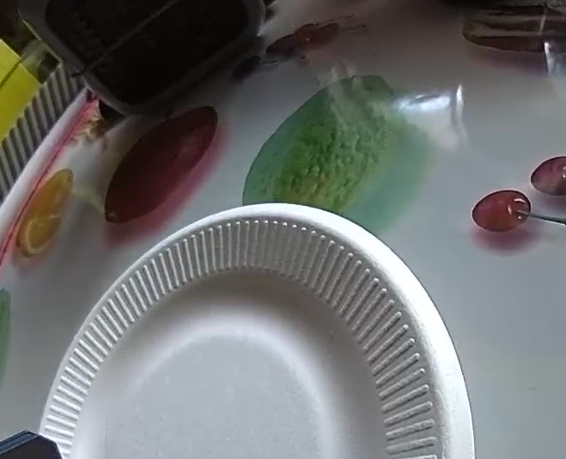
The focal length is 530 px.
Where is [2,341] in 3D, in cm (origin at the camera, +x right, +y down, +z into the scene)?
(-18.7, 5.9, 30.7)

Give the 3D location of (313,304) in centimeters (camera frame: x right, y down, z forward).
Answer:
(0.9, 2.2, 15.6)

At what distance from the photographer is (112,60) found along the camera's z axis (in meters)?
0.298

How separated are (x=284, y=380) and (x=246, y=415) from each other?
0.66 inches

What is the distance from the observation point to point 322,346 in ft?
0.492

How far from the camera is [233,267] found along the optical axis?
179mm

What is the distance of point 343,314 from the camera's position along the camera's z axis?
5.76 inches

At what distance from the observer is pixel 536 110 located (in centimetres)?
18.3

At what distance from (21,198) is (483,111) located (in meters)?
0.433

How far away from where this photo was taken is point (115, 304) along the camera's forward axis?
0.203 meters

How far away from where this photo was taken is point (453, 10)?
25.0 centimetres

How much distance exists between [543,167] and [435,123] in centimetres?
5.2

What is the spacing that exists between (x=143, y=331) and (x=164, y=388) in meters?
0.025

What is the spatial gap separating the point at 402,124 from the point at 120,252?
155mm

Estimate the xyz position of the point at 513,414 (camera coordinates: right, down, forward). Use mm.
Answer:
(61, 49, 125)

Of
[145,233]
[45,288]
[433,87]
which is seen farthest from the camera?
[45,288]

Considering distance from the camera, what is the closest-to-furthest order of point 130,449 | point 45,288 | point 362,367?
point 362,367
point 130,449
point 45,288

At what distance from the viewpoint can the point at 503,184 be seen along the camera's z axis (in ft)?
0.559

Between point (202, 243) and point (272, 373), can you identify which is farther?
point (202, 243)

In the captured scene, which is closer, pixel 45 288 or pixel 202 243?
pixel 202 243

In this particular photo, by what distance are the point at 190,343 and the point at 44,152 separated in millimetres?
394

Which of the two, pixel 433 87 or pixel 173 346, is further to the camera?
pixel 433 87

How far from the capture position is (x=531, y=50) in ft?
0.673
